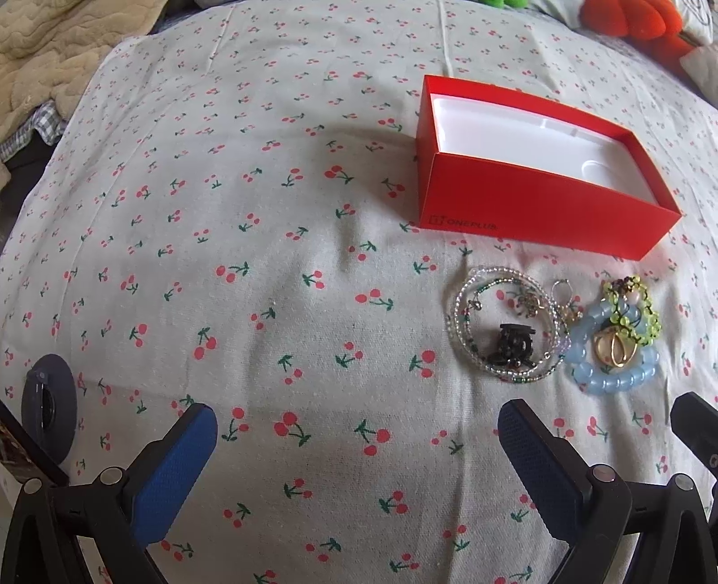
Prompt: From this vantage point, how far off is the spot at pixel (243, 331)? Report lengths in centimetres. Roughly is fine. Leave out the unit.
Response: 16

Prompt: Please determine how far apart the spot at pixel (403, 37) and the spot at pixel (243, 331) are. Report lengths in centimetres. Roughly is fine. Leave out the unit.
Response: 38

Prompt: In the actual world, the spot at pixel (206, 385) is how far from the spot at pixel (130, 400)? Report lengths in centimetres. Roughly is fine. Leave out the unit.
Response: 5

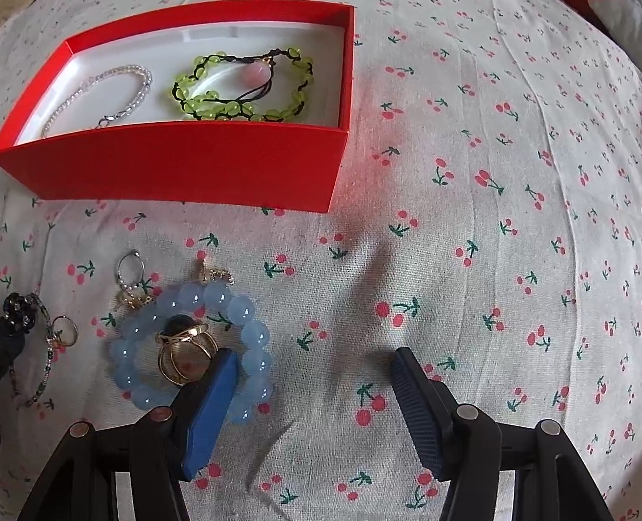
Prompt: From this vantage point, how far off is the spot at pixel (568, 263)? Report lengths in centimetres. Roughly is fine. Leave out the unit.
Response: 13

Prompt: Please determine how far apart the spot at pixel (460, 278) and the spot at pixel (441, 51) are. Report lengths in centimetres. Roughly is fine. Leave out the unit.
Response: 17

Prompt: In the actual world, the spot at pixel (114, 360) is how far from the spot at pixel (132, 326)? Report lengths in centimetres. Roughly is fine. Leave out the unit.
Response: 2

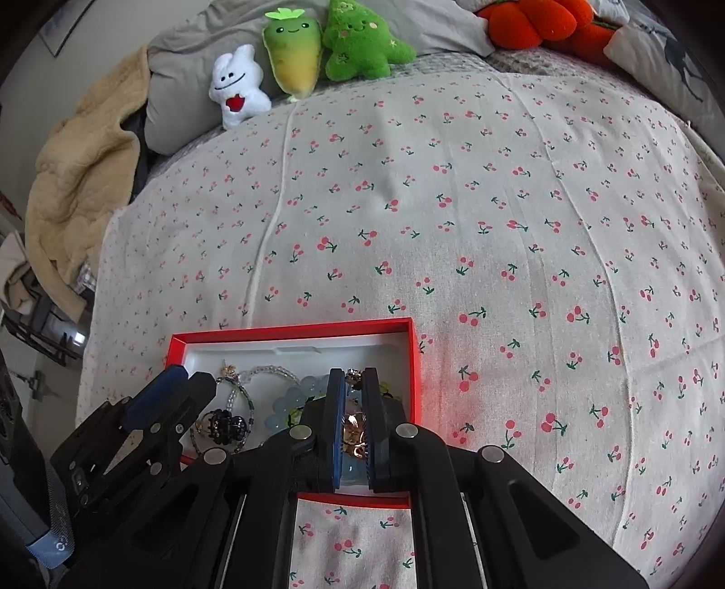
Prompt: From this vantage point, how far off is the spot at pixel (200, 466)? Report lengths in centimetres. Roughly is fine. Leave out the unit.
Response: 5

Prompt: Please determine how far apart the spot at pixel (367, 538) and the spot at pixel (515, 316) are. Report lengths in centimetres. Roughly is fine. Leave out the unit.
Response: 18

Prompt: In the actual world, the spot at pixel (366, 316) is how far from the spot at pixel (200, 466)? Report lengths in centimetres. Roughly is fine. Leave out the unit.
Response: 16

